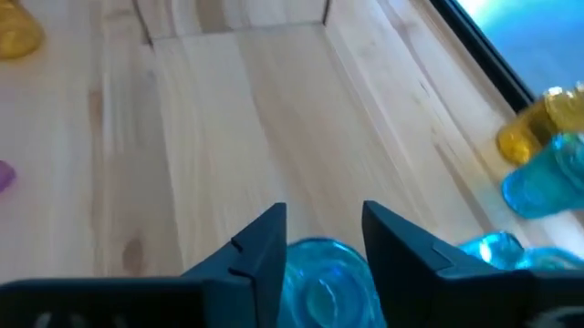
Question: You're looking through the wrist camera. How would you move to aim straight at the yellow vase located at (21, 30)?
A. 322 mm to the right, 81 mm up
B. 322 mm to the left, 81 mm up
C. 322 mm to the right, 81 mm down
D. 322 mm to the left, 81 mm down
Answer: B

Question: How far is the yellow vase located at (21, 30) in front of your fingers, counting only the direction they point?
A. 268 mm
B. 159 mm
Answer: A

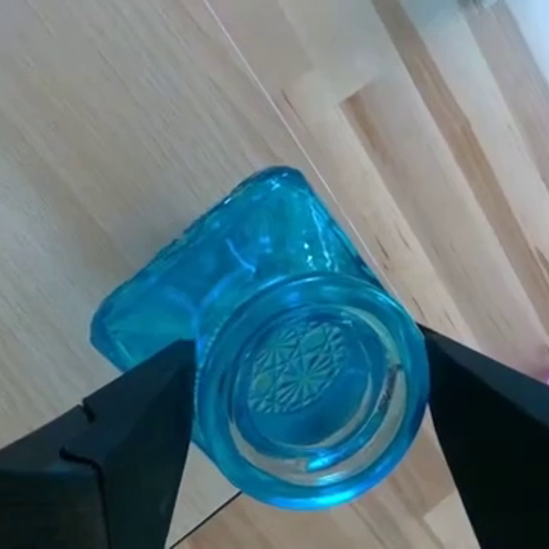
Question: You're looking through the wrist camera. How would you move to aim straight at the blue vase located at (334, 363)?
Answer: 5 mm to the right, 1 mm down.

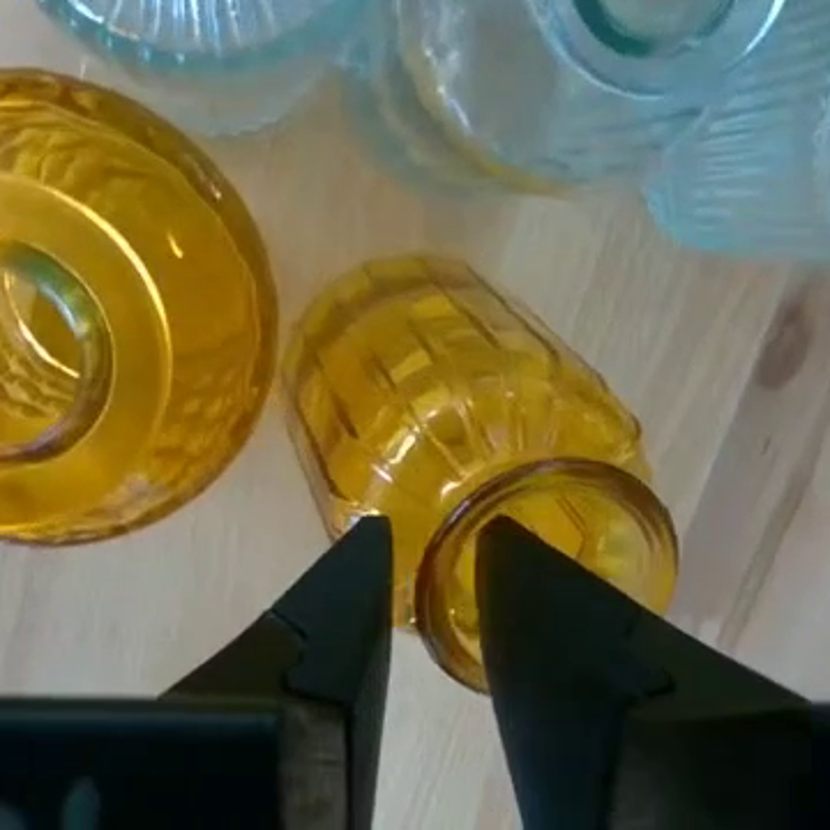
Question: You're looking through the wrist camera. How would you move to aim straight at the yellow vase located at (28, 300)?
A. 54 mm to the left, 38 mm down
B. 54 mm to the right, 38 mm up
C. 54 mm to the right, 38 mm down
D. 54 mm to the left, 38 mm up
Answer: D

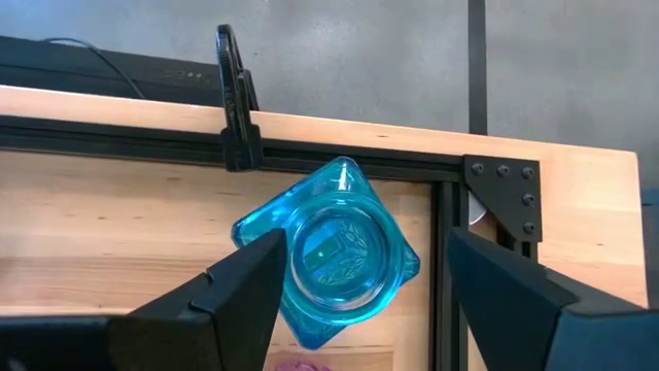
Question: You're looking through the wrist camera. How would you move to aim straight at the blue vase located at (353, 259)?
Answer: 4 mm to the left, 15 mm down.

